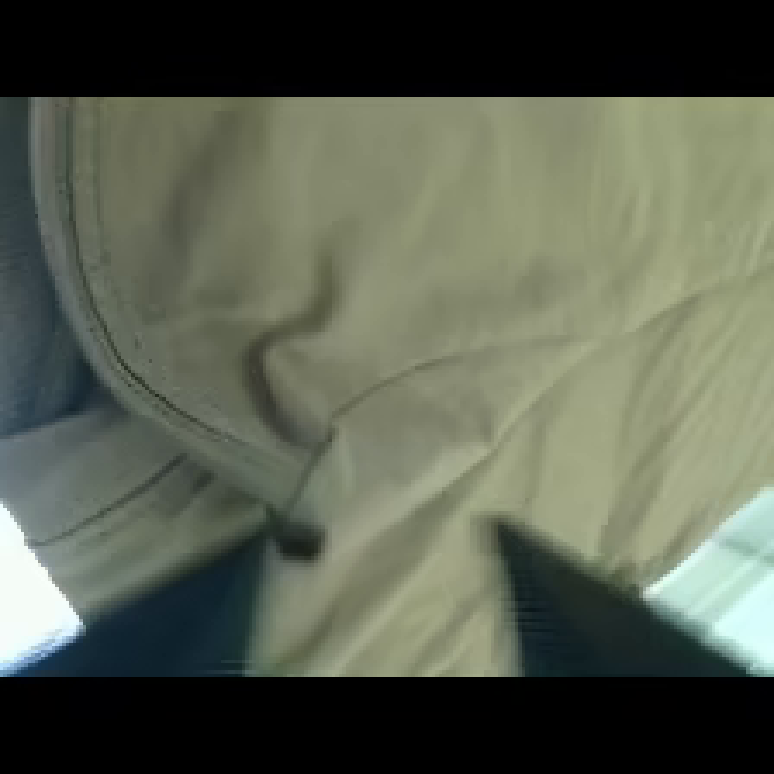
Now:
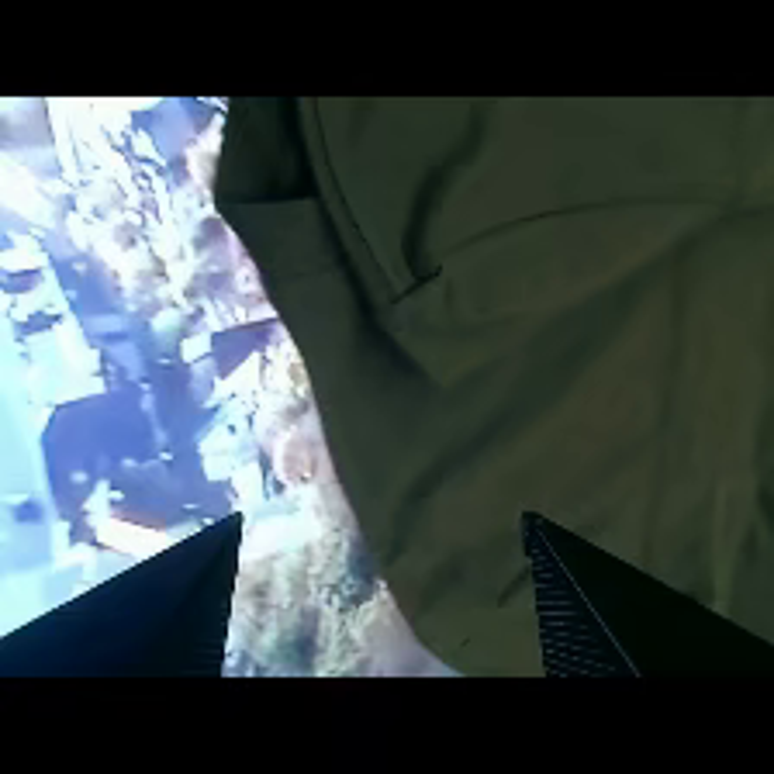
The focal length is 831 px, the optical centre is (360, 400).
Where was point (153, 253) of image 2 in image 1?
out of view
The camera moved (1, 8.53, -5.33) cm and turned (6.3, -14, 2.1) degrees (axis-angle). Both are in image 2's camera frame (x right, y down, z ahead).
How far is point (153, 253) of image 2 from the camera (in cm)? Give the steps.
In image 1: out of view, so can't triangulate
Depth by eye ≈ 23.7 cm
